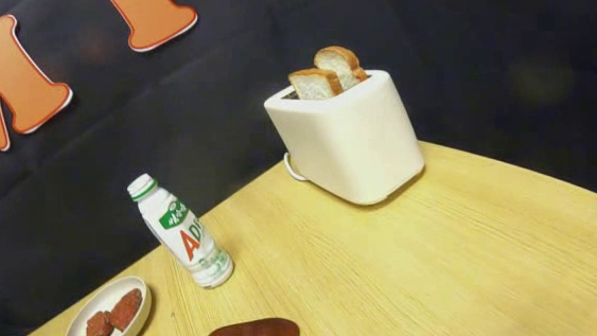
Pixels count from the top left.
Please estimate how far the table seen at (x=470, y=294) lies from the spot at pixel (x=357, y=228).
The distance is about 19.0 cm.
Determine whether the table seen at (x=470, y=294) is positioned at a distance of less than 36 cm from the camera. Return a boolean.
True
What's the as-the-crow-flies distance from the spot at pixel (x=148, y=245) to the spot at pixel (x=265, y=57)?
Somewhere around 58.1 cm.
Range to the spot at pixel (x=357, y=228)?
The spot at pixel (x=357, y=228) sits about 42.9 cm away.
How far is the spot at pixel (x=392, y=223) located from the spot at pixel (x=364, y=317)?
They're about 14.8 cm apart.
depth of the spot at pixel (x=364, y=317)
Approximately 29.5 cm.
